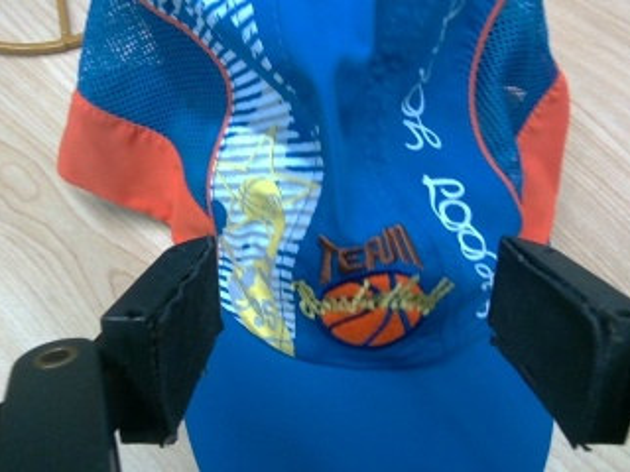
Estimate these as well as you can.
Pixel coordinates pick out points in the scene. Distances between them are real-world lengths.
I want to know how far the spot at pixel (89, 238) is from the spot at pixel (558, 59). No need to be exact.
About 24cm, straight-line.

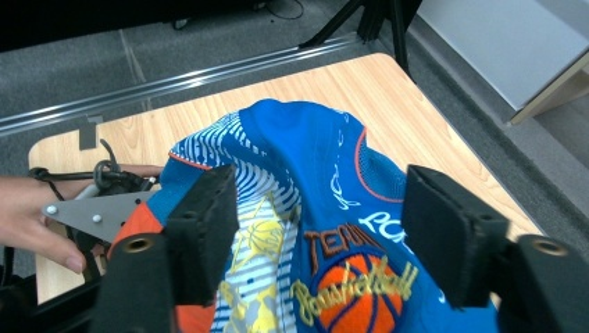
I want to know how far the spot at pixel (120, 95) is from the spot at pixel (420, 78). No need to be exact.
About 140cm, straight-line.

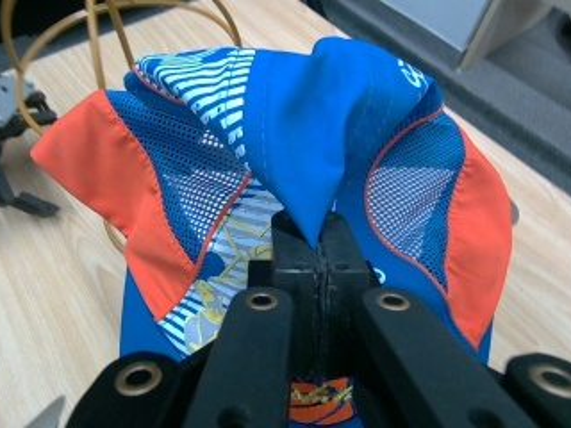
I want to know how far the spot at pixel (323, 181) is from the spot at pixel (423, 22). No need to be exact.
About 173cm, straight-line.

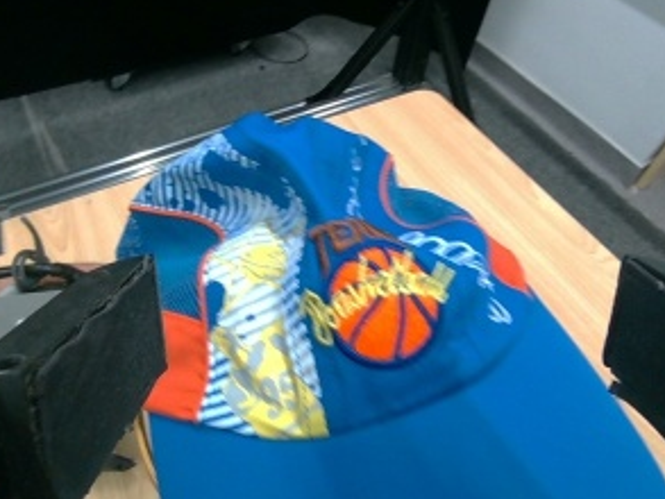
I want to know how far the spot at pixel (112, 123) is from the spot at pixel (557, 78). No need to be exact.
About 139cm, straight-line.

